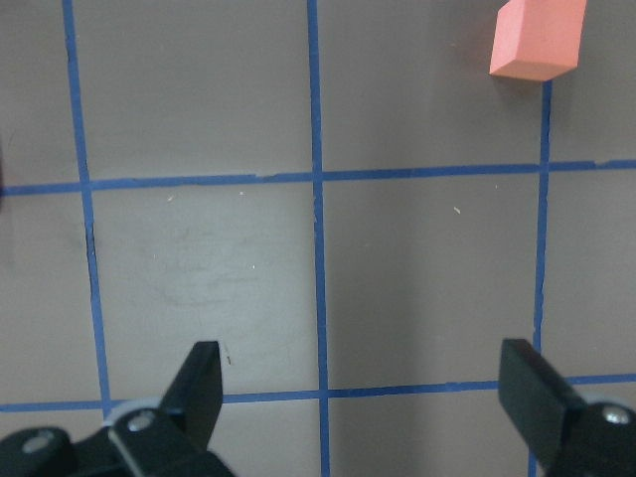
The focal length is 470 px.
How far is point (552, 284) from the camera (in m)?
0.508
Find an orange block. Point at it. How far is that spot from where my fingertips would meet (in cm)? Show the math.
Where the fingertips would meet: pixel (359, 349), depth ≈ 15.9 cm
Orange block: pixel (538, 35), depth ≈ 41.6 cm
Ahead = object depth − fingertip depth = 41.6 − 15.9 = 25.7 cm
Right of the fingertips ≈ 17.9 cm
Down from the fingertips ≈ -22.0 cm
Distance = √(ahead² + right² + down²) = √(25.7² + 17.9² + (-22.0)²) = 38.3 cm
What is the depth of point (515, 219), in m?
0.497
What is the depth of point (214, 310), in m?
0.500
